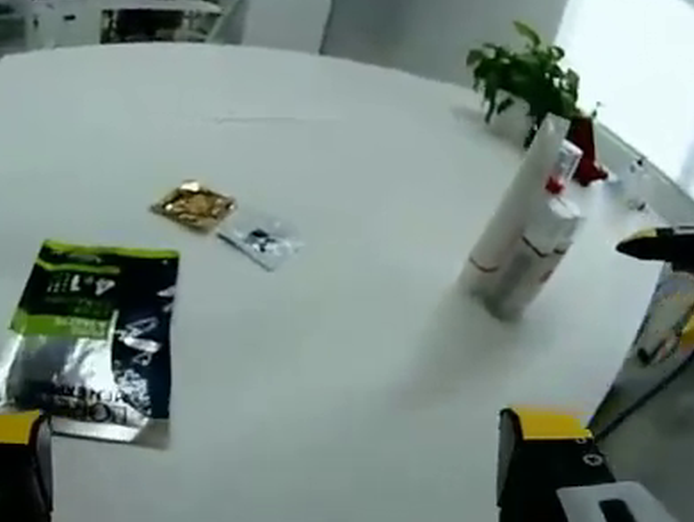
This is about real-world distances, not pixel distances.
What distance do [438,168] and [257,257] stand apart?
402mm

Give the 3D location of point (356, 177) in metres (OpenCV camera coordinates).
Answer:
(0.014, -0.107, 0.481)

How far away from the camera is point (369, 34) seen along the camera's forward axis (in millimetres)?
3076

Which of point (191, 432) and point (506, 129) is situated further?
point (506, 129)

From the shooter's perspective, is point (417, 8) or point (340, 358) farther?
point (417, 8)

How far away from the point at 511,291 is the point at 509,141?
2.703 ft

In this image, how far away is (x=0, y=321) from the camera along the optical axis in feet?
0.566

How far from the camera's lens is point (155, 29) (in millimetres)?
2370

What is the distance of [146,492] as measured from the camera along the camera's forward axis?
14.8cm

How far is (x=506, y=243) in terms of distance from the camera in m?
0.325

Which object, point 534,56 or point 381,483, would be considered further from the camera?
point 534,56

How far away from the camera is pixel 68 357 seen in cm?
17.9

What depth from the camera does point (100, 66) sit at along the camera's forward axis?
0.577 metres

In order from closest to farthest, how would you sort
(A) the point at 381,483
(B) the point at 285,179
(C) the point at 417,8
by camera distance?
(A) the point at 381,483 < (B) the point at 285,179 < (C) the point at 417,8

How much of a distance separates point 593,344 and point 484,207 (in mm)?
262

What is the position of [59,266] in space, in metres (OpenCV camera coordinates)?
(-0.214, 0.007, 0.224)

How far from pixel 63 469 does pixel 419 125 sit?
82.0 centimetres

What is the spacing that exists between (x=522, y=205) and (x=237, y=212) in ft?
0.862

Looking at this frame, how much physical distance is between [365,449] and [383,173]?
0.386m

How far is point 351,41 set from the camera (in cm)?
325.2

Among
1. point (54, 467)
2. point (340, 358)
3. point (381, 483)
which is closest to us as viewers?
point (54, 467)

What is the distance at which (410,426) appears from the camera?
0.771ft

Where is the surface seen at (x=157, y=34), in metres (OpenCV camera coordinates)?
(-1.455, -1.844, 2.368)
